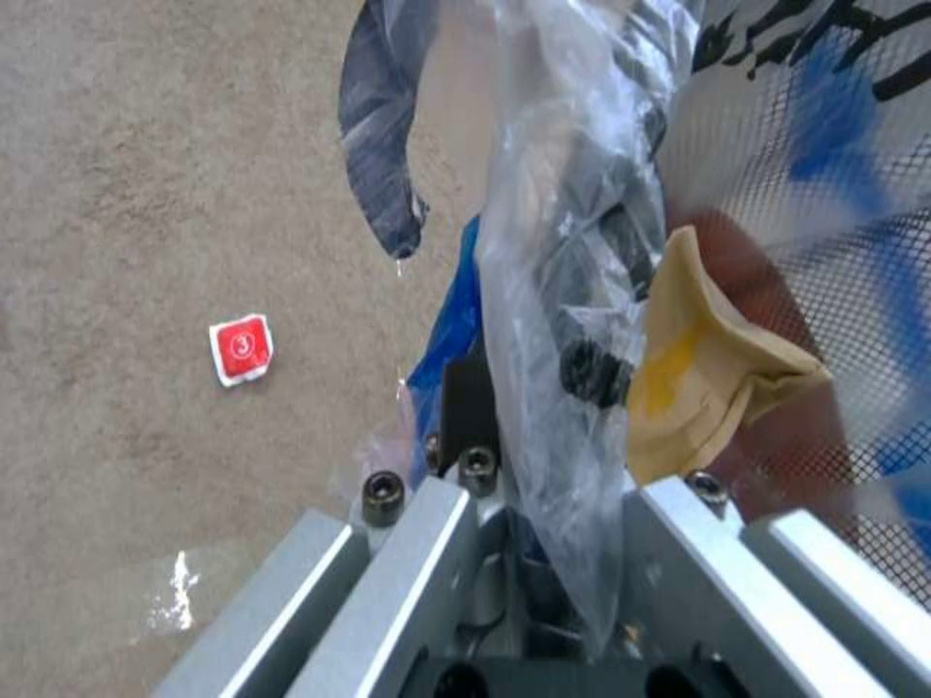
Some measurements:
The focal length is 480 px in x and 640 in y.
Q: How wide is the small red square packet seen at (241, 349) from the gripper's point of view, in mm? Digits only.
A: 50
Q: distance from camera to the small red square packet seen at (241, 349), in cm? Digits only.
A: 40.7
